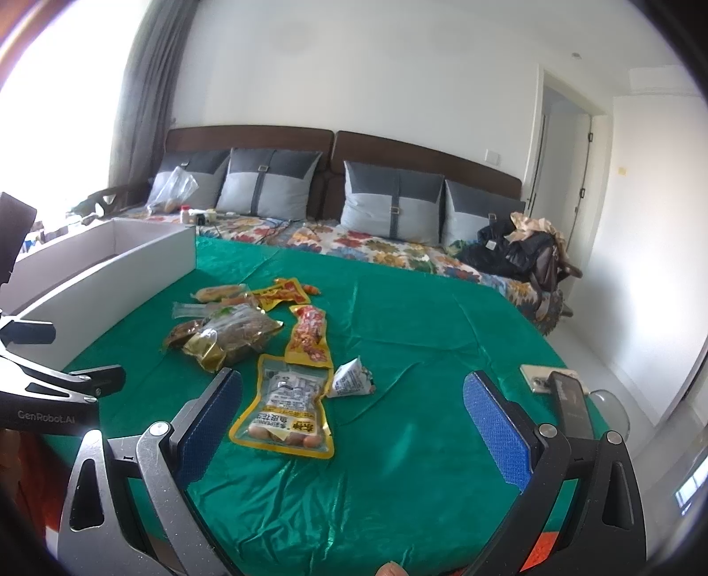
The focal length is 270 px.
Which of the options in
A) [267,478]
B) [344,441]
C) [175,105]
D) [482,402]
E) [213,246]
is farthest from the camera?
[175,105]

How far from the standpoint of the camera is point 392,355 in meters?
0.399

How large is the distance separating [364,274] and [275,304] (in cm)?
28.3

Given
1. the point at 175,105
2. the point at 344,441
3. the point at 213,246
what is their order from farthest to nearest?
1. the point at 175,105
2. the point at 213,246
3. the point at 344,441

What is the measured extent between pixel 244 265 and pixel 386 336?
38.6cm

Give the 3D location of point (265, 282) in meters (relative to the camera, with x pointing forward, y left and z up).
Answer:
(0.553, 0.178, 0.025)

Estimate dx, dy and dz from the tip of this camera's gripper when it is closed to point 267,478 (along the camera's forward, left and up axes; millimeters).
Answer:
(66, 75, -127)

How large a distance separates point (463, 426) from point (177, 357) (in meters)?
0.372

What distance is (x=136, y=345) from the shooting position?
0.298m

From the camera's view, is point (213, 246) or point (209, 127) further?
point (209, 127)

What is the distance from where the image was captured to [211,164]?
4.575 feet

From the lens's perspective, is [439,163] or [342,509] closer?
[342,509]

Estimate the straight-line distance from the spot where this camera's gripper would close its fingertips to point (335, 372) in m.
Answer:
0.226

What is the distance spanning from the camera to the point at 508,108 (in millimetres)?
1319

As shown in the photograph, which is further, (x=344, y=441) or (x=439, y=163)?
(x=439, y=163)

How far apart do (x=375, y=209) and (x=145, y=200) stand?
165.5 cm

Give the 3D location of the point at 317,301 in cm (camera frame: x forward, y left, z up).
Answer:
(51.9, 6.4, -1.3)

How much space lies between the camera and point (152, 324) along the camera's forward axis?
0.350 metres

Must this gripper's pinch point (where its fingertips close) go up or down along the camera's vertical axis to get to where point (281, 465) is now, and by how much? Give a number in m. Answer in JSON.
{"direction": "down", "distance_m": 0.121}

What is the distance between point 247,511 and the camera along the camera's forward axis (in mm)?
159

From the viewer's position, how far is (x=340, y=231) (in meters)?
1.380

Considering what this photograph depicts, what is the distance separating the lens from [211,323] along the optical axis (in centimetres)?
31.9

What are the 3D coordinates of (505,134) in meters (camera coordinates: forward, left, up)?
(1.402, -1.048, 1.078)

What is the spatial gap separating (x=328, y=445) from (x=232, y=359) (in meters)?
0.160

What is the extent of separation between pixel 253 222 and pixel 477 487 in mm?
1369

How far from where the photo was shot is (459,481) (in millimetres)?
212

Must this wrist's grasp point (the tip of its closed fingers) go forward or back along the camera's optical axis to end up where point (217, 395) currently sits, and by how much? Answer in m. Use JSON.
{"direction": "back", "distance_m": 0.044}
